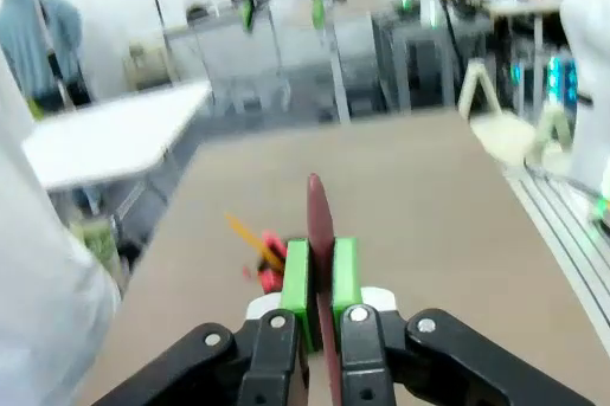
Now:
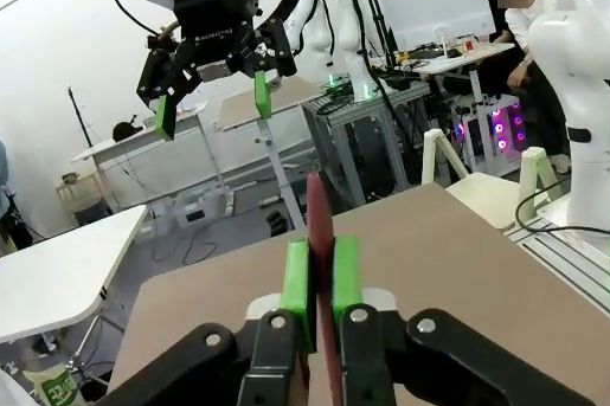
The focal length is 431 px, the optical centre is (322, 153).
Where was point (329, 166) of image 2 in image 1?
[386, 79]
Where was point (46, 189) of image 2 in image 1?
[110, 57]
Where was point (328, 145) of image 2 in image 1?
[388, 59]
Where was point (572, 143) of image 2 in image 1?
[578, 107]
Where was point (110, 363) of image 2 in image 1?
[148, 227]
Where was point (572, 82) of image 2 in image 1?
[588, 53]
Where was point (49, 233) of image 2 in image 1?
[106, 97]
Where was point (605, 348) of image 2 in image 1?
[534, 269]
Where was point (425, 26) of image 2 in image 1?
out of view
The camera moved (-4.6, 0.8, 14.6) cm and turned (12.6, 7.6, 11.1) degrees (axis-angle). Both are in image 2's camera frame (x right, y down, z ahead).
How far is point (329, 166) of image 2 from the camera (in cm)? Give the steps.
Same point in image 1: (386, 79)
Lens distortion: small
Without the rotation = (386, 79) rotated by (-12.6, -7.6, -11.1) degrees = (322, 169)
Shift in x = 322 - 329 = -7 px, too small to triangulate
Depth by eye ≈ 286.4 cm
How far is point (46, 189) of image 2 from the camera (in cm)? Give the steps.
Same point in image 1: (110, 57)
Lens distortion: too large to triangulate
Depth by eye ≈ 379.1 cm
